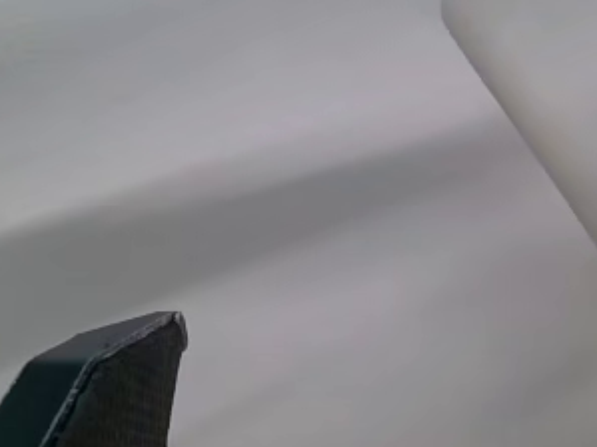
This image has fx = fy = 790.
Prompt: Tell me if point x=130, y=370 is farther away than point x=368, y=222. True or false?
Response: False.

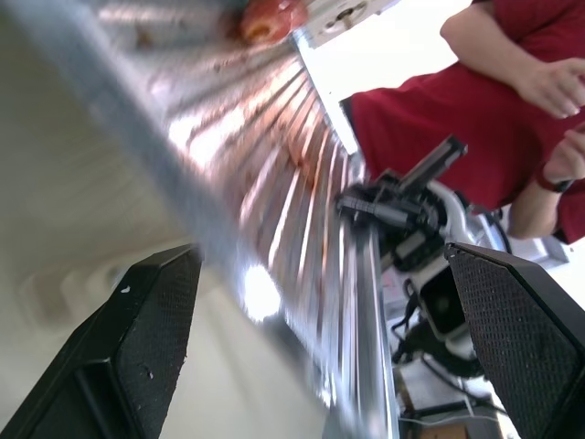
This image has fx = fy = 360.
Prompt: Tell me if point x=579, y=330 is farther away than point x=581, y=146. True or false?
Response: False.

